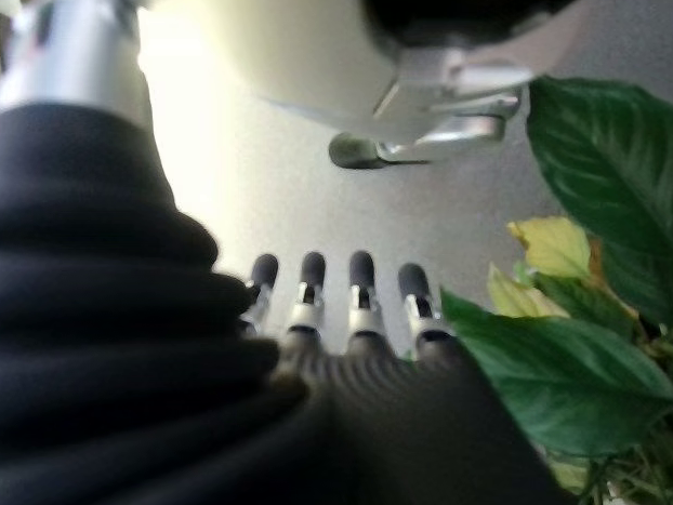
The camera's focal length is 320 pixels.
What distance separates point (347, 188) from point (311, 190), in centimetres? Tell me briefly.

From point (347, 188) to point (311, 190) it is 7.6 centimeters.

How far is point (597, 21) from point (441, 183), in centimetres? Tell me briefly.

From point (597, 21) to point (441, 183) it is 37.9 centimeters.

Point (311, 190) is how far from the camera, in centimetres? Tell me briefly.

The depth of point (311, 190) is 67.0 centimeters.

